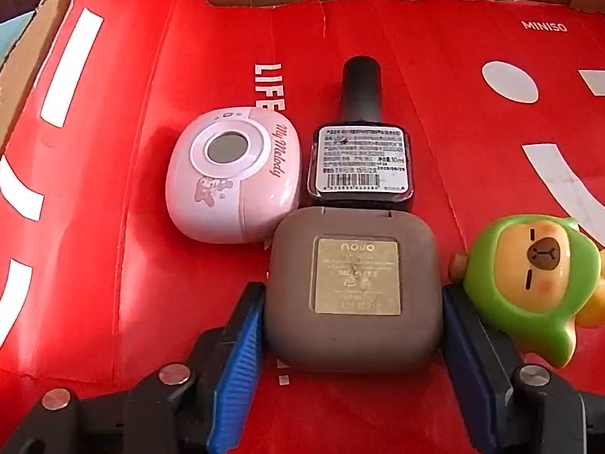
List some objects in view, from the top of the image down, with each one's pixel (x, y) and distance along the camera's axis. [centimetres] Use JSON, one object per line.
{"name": "nail polish bottle", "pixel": [358, 160], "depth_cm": 13.5}
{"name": "pink round device", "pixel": [233, 174], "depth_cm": 12.4}

